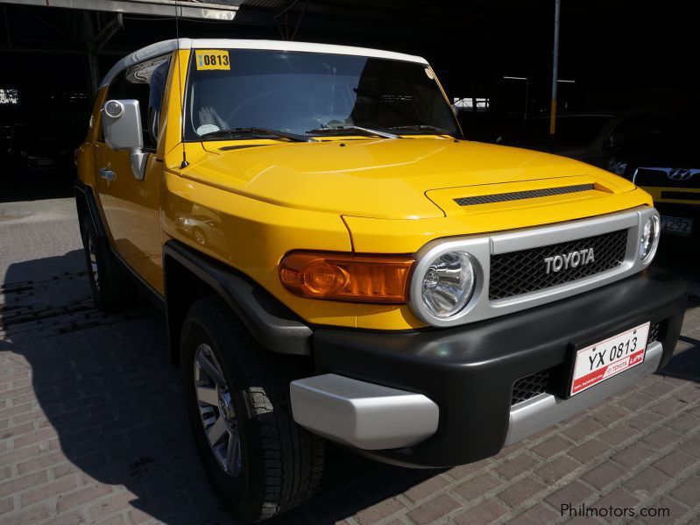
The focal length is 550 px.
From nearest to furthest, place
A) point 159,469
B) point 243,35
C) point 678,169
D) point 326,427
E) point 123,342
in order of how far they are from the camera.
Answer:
1. point 326,427
2. point 159,469
3. point 123,342
4. point 678,169
5. point 243,35

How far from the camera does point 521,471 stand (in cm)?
248

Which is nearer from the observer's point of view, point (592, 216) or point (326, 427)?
point (326, 427)

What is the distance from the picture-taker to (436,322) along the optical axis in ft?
5.61

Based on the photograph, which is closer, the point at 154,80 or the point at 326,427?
the point at 326,427

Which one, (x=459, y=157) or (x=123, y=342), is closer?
(x=459, y=157)

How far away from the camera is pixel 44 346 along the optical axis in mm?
4055

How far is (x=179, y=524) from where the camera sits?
2.20m

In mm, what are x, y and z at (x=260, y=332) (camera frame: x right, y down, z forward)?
(-280, 220, 1739)

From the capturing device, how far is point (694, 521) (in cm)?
214

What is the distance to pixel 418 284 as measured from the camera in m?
1.67

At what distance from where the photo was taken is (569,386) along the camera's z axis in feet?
5.94

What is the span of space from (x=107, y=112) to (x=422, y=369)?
200cm

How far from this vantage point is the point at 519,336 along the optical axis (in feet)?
5.71

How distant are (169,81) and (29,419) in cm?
198

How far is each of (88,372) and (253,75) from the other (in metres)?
2.20

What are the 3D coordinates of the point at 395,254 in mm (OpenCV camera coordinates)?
(138, -24, 1679)

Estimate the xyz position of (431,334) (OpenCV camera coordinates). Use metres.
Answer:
(0.25, 0.22, 1.72)

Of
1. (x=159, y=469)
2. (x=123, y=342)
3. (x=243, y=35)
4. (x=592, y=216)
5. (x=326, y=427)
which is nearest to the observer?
(x=326, y=427)

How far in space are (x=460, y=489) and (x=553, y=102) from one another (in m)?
6.25

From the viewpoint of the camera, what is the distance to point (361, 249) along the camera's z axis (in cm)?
169

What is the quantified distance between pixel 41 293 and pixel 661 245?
5858mm

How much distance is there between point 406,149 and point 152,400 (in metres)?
2.03
